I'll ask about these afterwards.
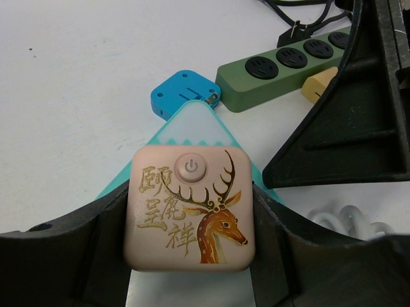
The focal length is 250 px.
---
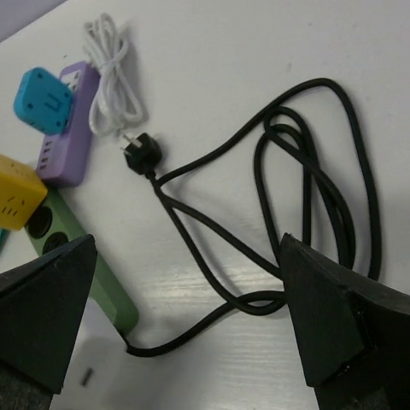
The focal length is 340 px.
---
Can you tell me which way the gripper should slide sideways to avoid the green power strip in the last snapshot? Right.
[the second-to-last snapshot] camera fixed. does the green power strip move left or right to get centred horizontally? Left.
